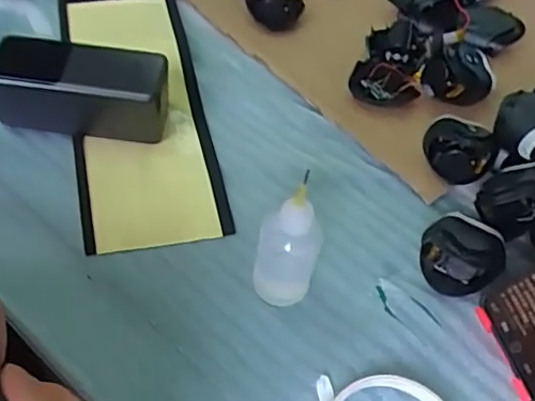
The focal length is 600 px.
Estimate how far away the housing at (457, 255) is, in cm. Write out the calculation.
Edges: (419, 255), (506, 255)
Actual span: about 5.9 cm
Apparent span = 506 - 419 = 87 px
Distance from the camera = focal length * actual span / apparent span = 600 * 5.9 / 87 = 40.7 cm
